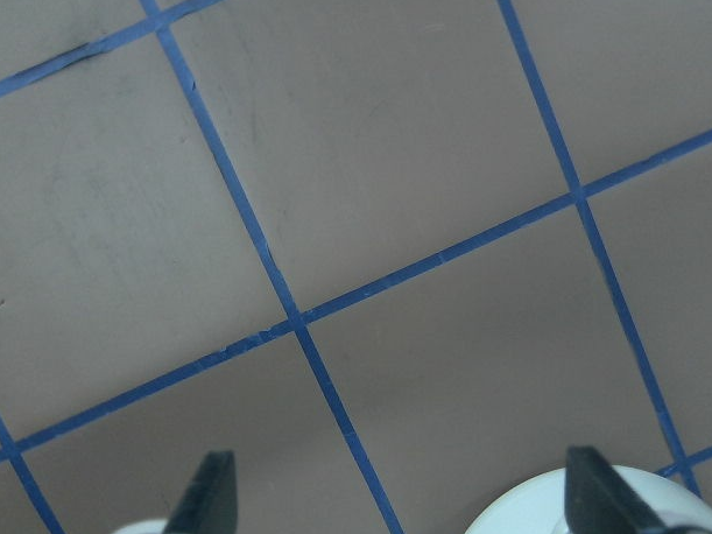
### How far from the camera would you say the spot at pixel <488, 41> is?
40.2 centimeters.

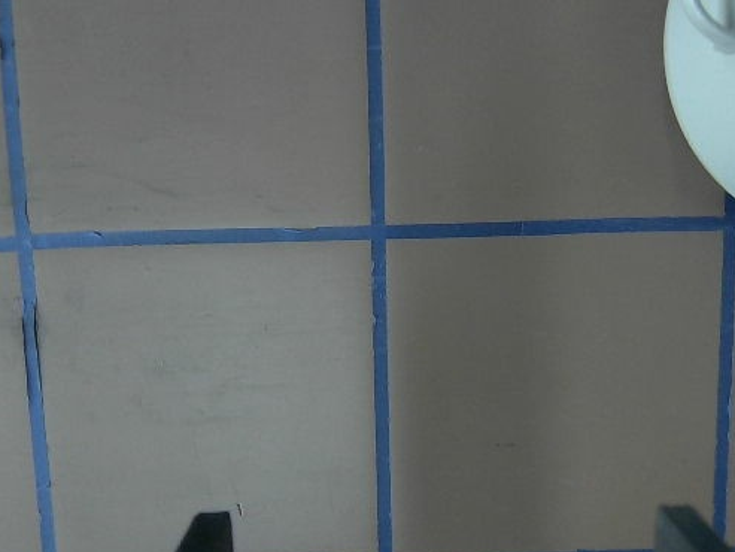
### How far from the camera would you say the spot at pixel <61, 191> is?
46.7 centimeters.

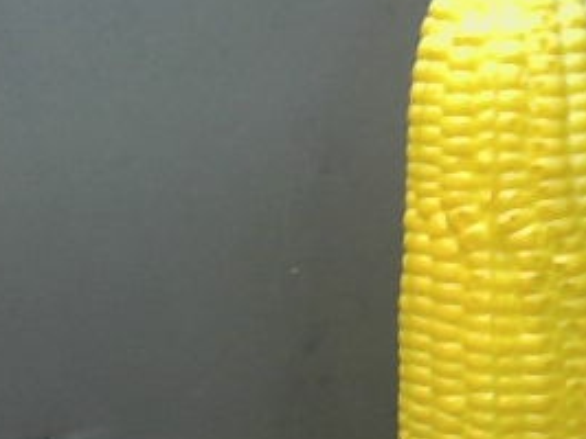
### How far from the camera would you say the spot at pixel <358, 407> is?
24.2 centimeters.

